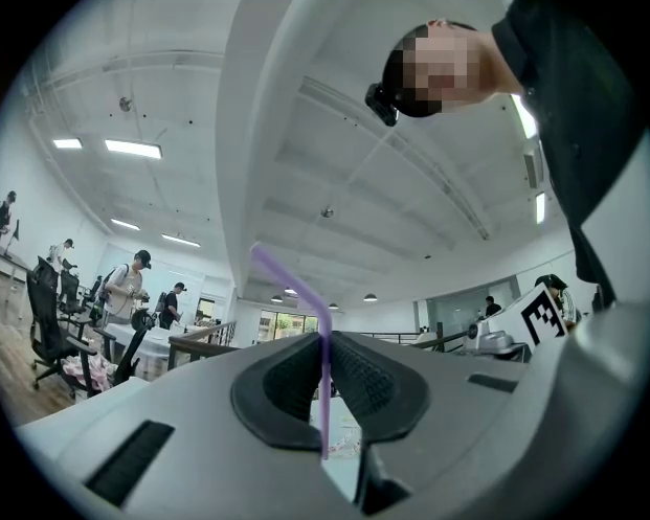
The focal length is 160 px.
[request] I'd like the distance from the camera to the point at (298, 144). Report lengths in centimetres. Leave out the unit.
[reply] 213.8
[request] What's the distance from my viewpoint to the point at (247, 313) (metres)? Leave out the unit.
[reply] 5.992
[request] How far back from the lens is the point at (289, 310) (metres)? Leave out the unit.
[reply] 6.179
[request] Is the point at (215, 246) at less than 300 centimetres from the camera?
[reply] No
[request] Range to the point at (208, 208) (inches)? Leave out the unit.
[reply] 138.5
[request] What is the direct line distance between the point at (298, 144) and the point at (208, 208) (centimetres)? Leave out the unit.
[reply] 302.2
